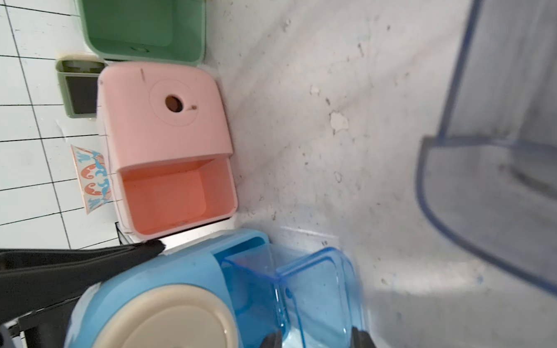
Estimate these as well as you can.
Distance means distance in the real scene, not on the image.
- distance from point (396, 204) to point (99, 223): 29 inches
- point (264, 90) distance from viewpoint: 5 inches
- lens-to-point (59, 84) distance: 14 inches
